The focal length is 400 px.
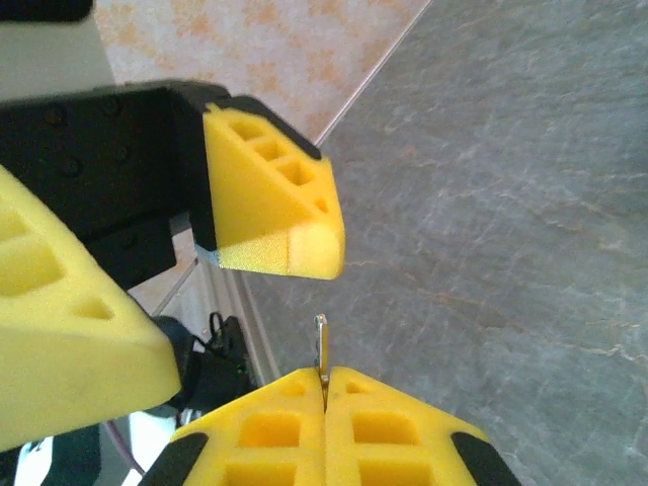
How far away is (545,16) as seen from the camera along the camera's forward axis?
0.380m

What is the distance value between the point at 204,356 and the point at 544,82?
440mm

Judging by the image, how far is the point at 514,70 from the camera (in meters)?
0.378

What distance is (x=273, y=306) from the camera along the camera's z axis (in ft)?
1.616

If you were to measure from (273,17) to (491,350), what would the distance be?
52.3 centimetres

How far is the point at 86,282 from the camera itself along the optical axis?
6.8 centimetres

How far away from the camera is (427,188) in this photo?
0.394 metres

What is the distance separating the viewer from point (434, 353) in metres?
0.313

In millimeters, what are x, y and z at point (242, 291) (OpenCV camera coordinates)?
(-122, 73, 563)

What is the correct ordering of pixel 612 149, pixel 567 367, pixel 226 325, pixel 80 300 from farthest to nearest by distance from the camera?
pixel 226 325 > pixel 612 149 > pixel 567 367 > pixel 80 300

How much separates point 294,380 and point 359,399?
0.051 feet

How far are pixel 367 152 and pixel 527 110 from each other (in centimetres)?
19.3

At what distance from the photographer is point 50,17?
10.1cm

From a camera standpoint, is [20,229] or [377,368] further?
[377,368]

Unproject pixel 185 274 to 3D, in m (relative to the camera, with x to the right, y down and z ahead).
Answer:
(-0.260, 0.064, 0.721)

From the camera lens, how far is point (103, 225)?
0.129 metres

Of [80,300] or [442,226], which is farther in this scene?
[442,226]
